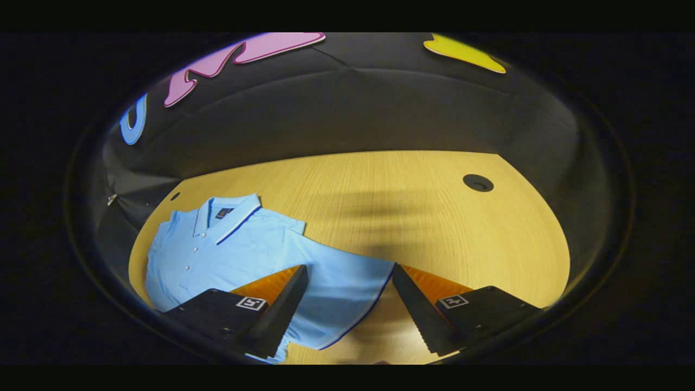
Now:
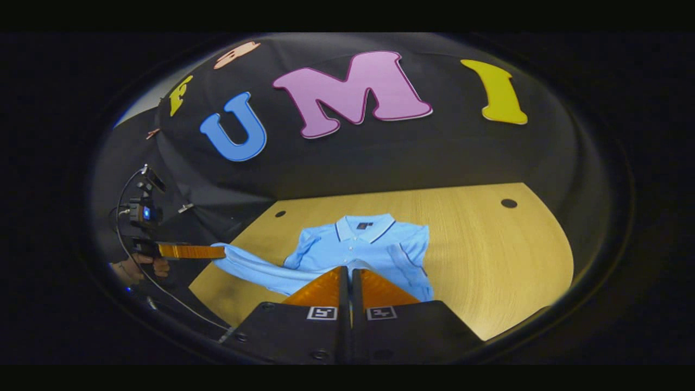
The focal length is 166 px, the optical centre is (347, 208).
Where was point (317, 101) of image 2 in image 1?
out of view
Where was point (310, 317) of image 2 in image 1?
on the gripper
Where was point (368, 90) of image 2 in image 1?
out of view
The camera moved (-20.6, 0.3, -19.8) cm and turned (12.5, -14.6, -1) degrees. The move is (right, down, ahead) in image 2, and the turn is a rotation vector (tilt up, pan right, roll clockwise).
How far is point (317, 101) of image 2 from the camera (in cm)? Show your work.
Same point in image 1: out of view, so can't triangulate
Depth ≈ 32.6 cm
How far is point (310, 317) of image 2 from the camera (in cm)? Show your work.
Same point in image 1: it moves with the camera, so can't triangulate
Depth ≈ 6.1 cm
